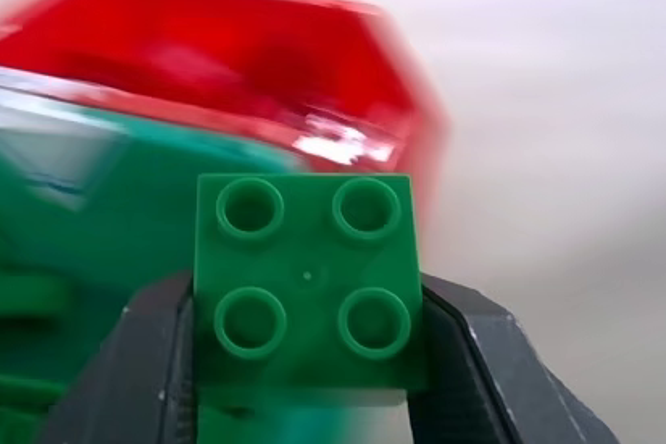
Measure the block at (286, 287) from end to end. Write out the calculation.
Actual size ~ 3.2 cm
Edge pixels: (194, 289), (419, 285)
Apparent size = sqrt((419 - 194)**2 + (289 - 285)**2) = 225 px
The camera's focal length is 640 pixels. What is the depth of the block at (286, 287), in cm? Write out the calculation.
Distance from the camera = focal length * actual size / apparent size = 640 * 3.2 / 225 = 9.1 cm
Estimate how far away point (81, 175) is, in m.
0.208
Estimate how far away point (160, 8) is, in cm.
29.3
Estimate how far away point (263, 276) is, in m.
0.093
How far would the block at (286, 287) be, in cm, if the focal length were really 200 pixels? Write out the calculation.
Distance from the camera = focal length * actual size / apparent size = 200 * 3.2 / 225 = 2.8 cm
